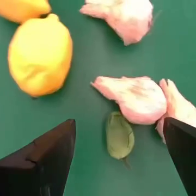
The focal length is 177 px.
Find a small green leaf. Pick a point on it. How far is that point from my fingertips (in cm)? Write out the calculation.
Where the fingertips would meet: pixel (116, 128), depth ≈ 10.9 cm
Small green leaf: pixel (120, 136), depth ≈ 17.0 cm
Forward = object depth - fingertip depth = 17.0 - 10.9 = 6.1 cm
Right of the fingertips ≈ 1.0 cm
Down from the fingertips ≈ 1.8 cm
Distance = √(forward² + right² + down²) = √(6.1² + 1.0² + 1.8²) = 6.4 cm
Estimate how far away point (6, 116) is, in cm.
17.9
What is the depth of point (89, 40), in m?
0.200
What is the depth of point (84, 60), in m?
0.196
